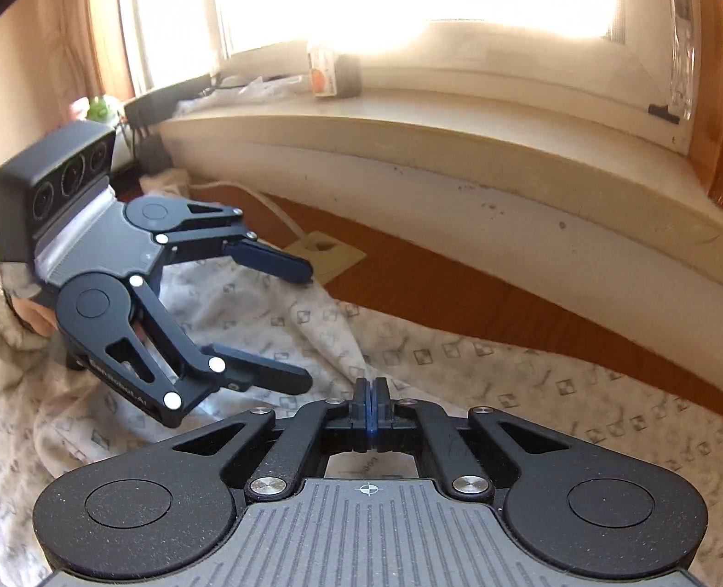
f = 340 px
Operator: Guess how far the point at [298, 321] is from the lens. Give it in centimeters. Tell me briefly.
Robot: The range from the camera to the point at [298, 321] is 22.7 centimeters.
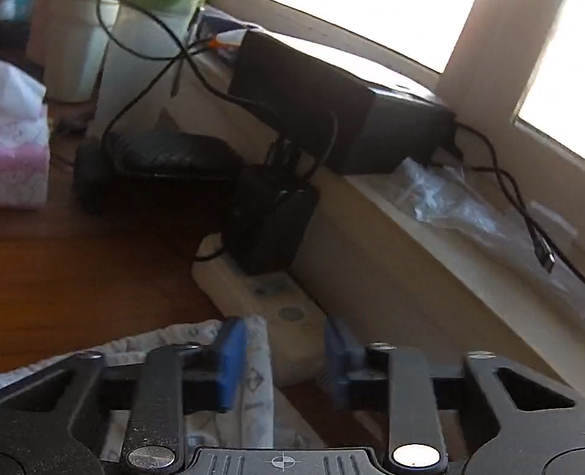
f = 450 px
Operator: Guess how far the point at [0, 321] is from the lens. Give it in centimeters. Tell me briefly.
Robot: The range from the camera to the point at [0, 321] is 22.2 centimeters.
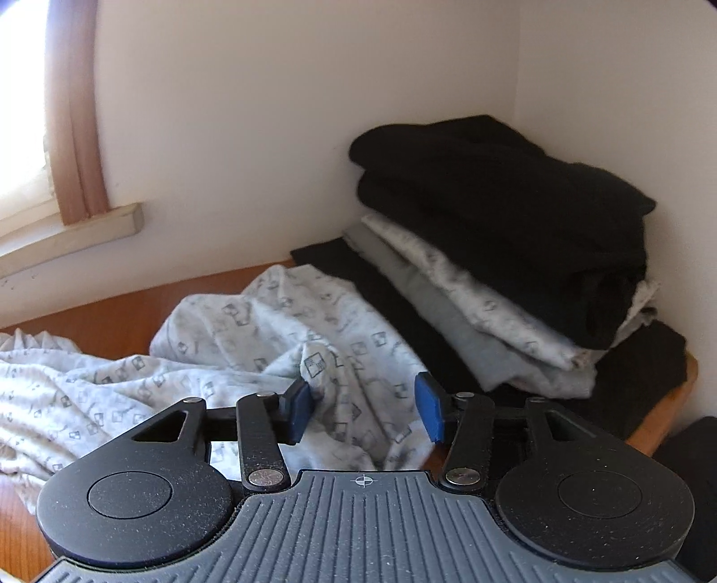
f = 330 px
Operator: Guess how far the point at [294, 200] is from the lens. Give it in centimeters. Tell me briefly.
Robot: The range from the camera to the point at [294, 200] is 39.2 centimeters.
